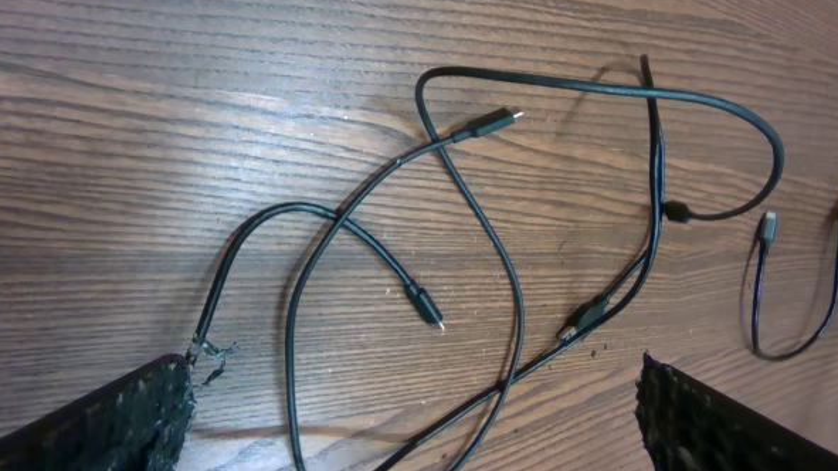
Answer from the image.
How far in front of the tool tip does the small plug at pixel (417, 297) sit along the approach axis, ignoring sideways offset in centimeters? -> About 14.1cm
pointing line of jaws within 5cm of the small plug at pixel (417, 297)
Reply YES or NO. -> NO
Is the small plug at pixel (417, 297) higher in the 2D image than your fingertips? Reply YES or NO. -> YES
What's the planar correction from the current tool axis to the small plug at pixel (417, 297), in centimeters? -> Left 0.1cm, down 8.0cm
